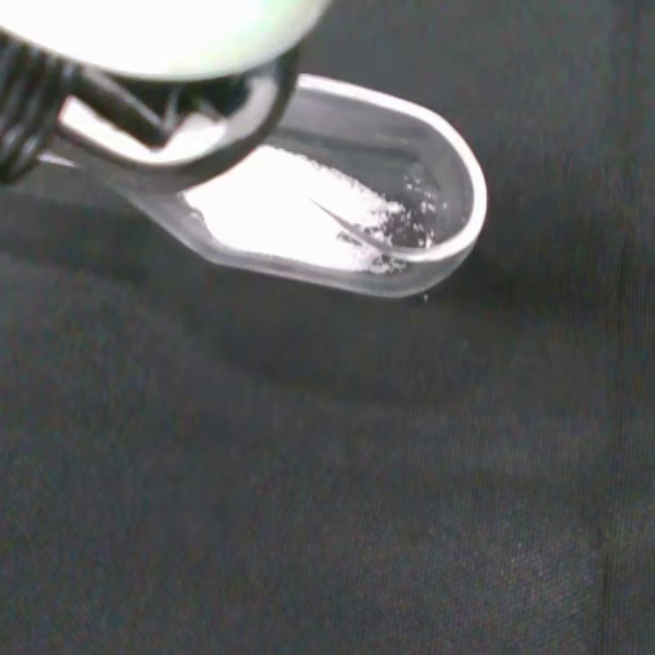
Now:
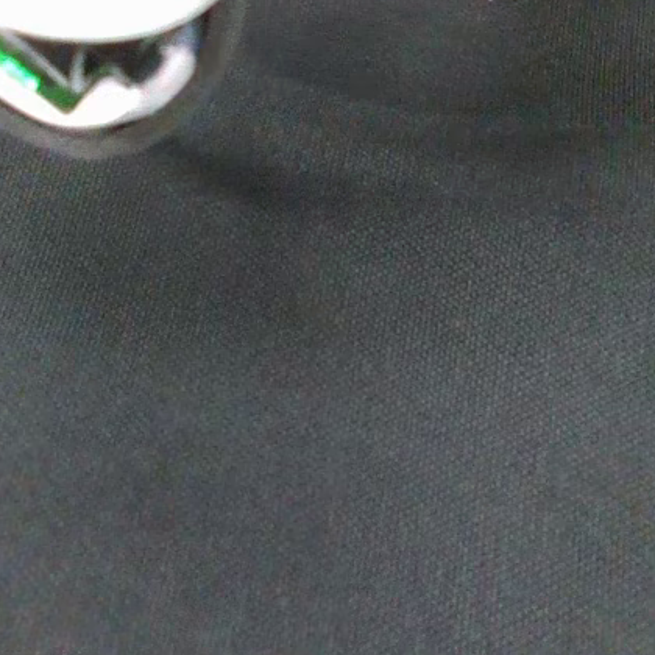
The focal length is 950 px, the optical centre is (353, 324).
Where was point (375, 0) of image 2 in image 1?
[333, 300]
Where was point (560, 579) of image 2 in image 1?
out of view
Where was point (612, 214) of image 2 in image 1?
[522, 495]
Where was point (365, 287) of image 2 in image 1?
[313, 563]
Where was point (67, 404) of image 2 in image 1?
out of view
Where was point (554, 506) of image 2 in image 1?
out of view
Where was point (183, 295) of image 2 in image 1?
[162, 571]
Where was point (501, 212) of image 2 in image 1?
[429, 493]
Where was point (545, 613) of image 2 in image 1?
out of view
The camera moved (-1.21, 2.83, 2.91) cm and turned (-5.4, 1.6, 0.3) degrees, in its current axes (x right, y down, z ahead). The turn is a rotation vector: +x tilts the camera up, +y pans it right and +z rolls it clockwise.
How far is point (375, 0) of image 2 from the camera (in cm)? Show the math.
Same point in image 1: (333, 300)
Lens distortion: small
Corrected for the turn = (333, 300) rotated by (5.4, -1.6, -0.3) degrees = (306, 210)
Disparity in y = 210 − 0 = 210 px
Pixels from centre = 210 − 324 = -114 px
Depth = (focal length × move down − pixels from centre × move ahead) ÷ disparity = (950 × 2.83 − (-114) × 2.91) ÷ 210 = (2688.5 − (-331.74)) ÷ 210 = 3020.24 ÷ 210 = 14.4 cm
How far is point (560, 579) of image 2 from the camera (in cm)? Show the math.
Same point in image 1: out of view, so can't triangulate
Depth ≈ 11.0 cm
